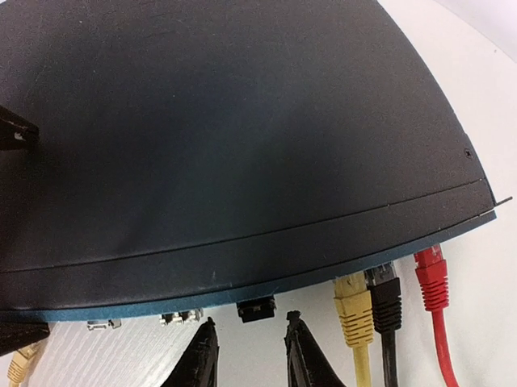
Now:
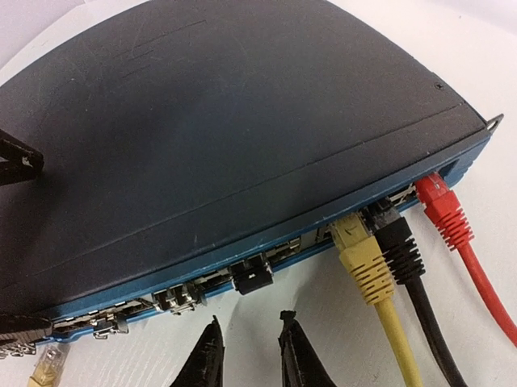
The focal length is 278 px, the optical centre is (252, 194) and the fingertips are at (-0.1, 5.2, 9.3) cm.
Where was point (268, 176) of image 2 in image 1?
[292, 222]
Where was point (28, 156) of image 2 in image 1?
[22, 131]
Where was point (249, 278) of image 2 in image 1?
[254, 310]
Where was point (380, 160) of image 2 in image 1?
[397, 227]
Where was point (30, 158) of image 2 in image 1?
[23, 134]
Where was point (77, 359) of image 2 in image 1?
[64, 335]
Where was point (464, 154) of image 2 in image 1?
[467, 231]
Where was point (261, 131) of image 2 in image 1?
[293, 165]
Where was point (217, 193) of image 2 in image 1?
[239, 230]
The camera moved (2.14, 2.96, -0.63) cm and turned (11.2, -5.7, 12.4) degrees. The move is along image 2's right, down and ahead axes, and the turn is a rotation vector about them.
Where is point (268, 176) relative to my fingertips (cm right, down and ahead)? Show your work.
Match in image 1: (292, 222)
Lens distortion: small
Corrected for the turn = (292, 222) rotated by (-11.2, 5.7, -12.4) degrees = (334, 266)
Disparity in y = 266 - 176 = 90 px
Pixels from centre = 266 - 194 = 72 px
Depth = (focal length * move down - pixels from centre * move ahead) / disparity = (278 * 2.96 - 72 * (-0.63)) / 90 = (822.88 - (-45.36)) / 90 = 868.24 / 90 = 9.6 cm
Right of the camera = (x - centre x) * depth / focal length = (268 - 252) * 9.6 / 278 = 0.6 cm
Down from the camera = (y - centre y) * depth / focal length = (176 - 194) * 9.6 / 278 = -0.6 cm
Offset = (right, down, depth) - fingertips = (0.6, -0.6, 9.6) - (-0.1, 5.2, 9.3) = (0.7, -5.8, 0.3) cm
Between the fingers? no
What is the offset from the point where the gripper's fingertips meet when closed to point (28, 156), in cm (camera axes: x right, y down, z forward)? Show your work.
Match in image 1: (22, 131)
Lens distortion: too large to triangulate
Estimated depth ~ 10.7 cm
Right of the camera ~ -11.2 cm
Down from the camera ~ -1.9 cm
Offset = (right, down, depth) - fingertips = (-11.2, -1.9, 10.7) - (-0.1, 5.2, 9.3) = (-11.1, -7.1, 1.4) cm
Between the fingers? no
